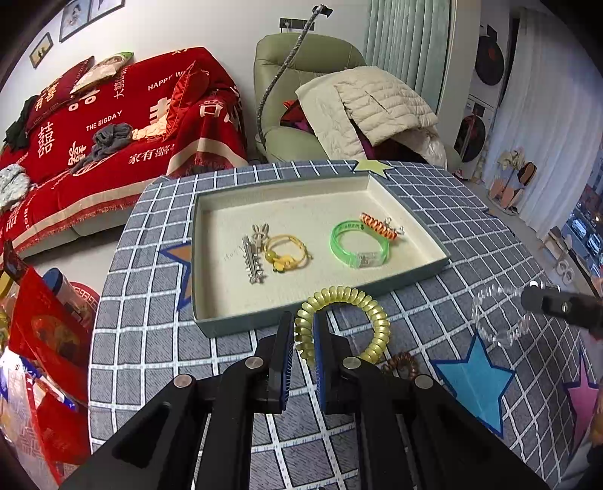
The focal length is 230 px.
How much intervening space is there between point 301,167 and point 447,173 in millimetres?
414

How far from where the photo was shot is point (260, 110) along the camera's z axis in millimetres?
712

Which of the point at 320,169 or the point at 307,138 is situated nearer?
the point at 320,169

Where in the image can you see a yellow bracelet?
(286, 251)

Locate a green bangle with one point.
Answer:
[358, 245]

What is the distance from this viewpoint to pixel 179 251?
0.271 meters

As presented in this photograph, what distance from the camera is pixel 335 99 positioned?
0.650 meters

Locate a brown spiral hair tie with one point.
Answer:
[401, 366]

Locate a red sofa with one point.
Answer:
(113, 124)

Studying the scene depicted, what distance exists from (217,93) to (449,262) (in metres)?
1.359

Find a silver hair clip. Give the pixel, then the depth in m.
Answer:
(251, 260), 0.257 m

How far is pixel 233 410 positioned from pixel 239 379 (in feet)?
0.047

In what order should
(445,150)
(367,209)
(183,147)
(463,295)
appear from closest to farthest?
(463,295) → (367,209) → (183,147) → (445,150)

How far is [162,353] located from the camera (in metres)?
0.181

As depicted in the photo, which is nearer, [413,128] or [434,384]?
[434,384]

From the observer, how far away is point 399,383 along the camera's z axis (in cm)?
7.0

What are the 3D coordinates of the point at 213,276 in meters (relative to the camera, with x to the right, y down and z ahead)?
(-0.101, 0.021, 0.246)

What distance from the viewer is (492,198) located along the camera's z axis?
67.73 inches

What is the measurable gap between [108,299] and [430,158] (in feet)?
3.202

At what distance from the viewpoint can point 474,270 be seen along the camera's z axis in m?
0.280

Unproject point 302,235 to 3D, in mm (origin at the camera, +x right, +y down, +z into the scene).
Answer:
(-2, -29, 301)

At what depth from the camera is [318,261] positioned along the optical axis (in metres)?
0.272

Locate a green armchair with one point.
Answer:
[286,75]
